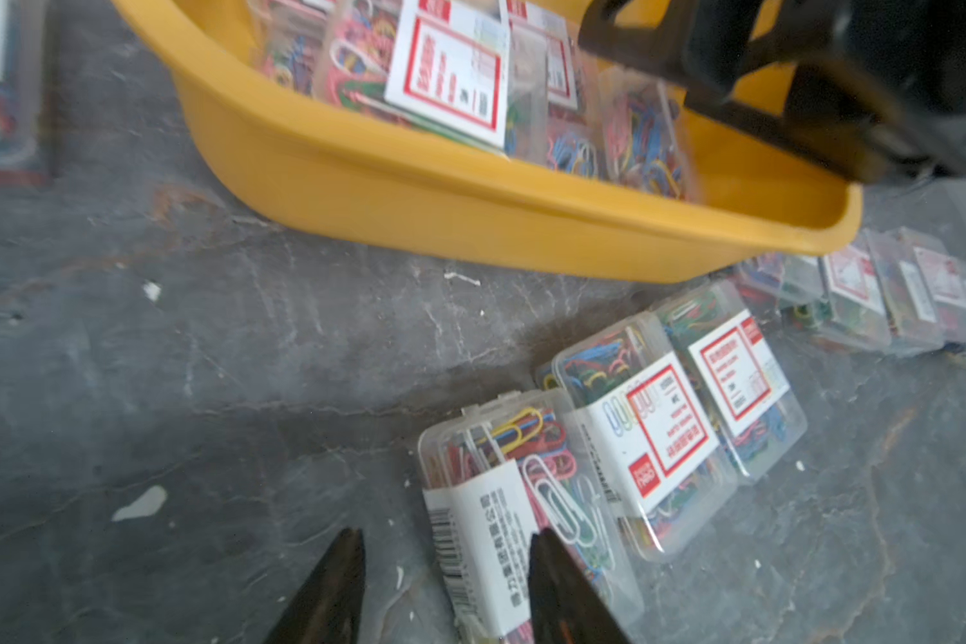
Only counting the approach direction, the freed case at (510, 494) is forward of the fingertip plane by 2.4 centimeters.
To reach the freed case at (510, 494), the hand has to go right.
